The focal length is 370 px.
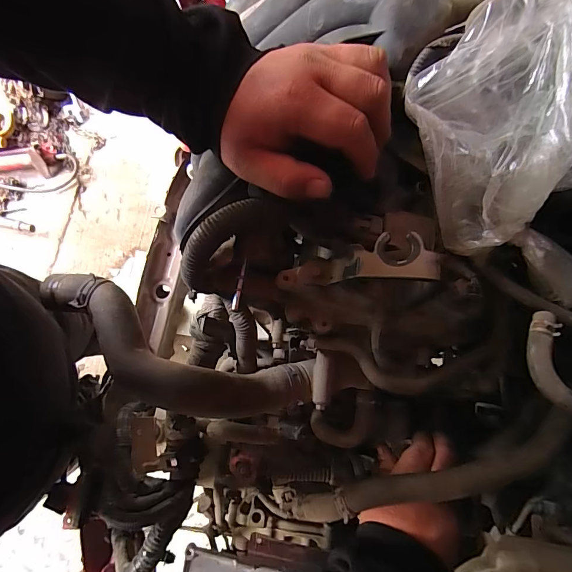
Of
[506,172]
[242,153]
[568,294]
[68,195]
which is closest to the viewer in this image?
[506,172]

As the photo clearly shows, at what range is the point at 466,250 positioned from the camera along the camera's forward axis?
293 millimetres

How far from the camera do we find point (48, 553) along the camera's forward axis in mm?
1152

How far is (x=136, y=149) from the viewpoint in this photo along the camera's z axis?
1.522m

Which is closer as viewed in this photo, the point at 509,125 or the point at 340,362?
the point at 509,125

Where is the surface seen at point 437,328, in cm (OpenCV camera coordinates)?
(14.8, 4.2, 37.0)

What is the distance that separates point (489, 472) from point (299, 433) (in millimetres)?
190

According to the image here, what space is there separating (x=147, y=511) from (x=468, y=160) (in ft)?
1.638

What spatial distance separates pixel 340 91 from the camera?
24.6 cm

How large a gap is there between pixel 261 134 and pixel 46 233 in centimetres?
151.6

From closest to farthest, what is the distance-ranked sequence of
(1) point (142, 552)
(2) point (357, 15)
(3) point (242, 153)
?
(3) point (242, 153)
(2) point (357, 15)
(1) point (142, 552)

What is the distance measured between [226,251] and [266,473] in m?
0.301

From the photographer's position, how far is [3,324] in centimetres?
32.0

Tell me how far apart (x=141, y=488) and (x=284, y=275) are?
0.368 metres

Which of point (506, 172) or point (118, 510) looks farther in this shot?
point (118, 510)

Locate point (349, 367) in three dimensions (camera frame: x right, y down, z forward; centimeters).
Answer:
(6.7, 8.7, 39.9)

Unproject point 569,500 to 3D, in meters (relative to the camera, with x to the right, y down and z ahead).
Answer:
(0.299, 0.227, 0.405)

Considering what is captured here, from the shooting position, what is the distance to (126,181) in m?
1.535

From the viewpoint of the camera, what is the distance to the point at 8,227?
1.401 meters

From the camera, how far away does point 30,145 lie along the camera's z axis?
4.881 ft

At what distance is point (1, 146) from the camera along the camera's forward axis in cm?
145.5

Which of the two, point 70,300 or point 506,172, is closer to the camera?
point 506,172

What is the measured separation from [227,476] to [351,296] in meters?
0.329
